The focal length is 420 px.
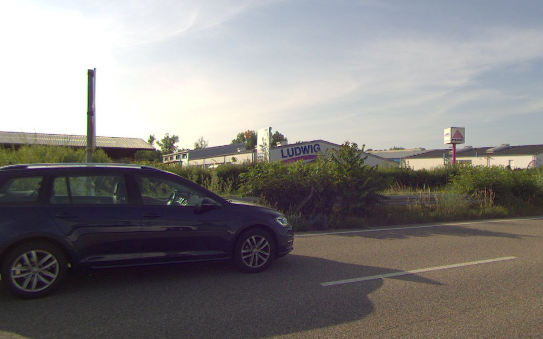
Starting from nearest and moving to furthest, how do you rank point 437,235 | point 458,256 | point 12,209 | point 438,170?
point 12,209 < point 458,256 < point 437,235 < point 438,170

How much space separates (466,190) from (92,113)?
37.7 feet

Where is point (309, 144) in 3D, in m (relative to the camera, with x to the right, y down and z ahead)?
(5.58, -3.37, 60.24)

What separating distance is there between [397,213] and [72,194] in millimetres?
8573

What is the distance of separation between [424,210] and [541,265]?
599cm

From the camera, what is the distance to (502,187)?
1420cm

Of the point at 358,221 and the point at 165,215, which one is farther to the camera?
the point at 358,221

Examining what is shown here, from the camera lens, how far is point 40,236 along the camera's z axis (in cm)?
497

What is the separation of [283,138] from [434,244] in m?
58.3

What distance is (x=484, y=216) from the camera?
1234 centimetres

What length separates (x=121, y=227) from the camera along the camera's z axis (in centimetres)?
532

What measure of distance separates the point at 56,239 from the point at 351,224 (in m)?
7.10

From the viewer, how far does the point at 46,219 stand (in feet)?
16.6

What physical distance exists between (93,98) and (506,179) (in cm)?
1349

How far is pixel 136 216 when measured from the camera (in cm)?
545

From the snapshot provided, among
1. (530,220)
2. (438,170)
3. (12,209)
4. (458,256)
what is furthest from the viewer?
(438,170)

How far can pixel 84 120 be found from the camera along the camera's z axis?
9371 mm

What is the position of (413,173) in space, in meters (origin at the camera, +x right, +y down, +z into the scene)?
(14.37, 0.42, 41.76)

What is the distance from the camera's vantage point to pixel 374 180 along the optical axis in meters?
11.3

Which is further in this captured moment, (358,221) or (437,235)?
(358,221)

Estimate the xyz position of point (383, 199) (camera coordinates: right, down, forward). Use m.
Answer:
(3.05, 0.78, 11.31)

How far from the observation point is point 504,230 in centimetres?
959

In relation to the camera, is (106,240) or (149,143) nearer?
(106,240)
